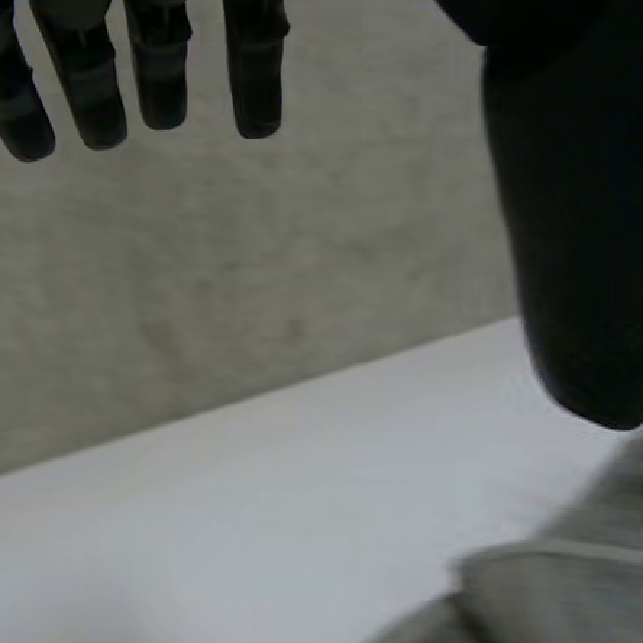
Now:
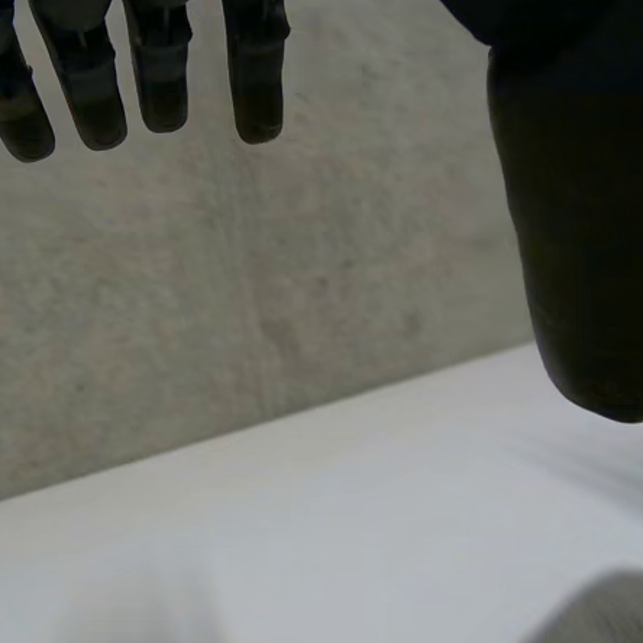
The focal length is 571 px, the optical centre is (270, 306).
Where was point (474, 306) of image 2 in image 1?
[355, 311]
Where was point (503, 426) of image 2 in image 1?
[380, 426]
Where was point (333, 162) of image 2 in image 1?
[218, 162]
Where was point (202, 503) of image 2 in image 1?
[68, 517]
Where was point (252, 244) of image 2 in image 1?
[131, 242]
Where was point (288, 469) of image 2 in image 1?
[165, 477]
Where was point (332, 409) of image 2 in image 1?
[214, 414]
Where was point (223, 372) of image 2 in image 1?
[98, 378]
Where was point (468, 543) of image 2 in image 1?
[345, 542]
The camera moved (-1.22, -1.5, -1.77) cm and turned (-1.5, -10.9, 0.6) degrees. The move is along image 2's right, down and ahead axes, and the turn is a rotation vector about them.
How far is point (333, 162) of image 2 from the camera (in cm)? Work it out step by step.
In image 1: (218, 162)
Lens distortion: small
Without the rotation = (218, 162) rotated by (1.5, 10.9, -0.6) degrees = (325, 146)
Shift in y = 146 − 162 = -16 px
Pixels from centre = 146 − 306 = -160 px
Depth = (focal length × move down − pixels from centre × move ahead) ÷ shift = (571 × (-1.5) − (-160) × (-1.77)) ÷ (-16) = (-856.5 − 283.2) ÷ (-16) = -1139.7 ÷ (-16) = 71.2 cm
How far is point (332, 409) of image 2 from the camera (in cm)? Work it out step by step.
In image 1: (214, 414)
Lens distortion: small
Without the rotation = (214, 414) rotated by (1.5, 10.9, -0.6) degrees = (324, 399)
Shift in y = 399 − 409 = -10 px
Pixels from centre = 399 − 306 = 93 px
Depth = (focal length × move down − pixels from centre × move ahead) ÷ shift = (571 × (-1.5) − 93 × (-1.77)) ÷ (-10) = (-856.5 − (-164.61)) ÷ (-10) = -691.89 ÷ (-10) = 69.2 cm
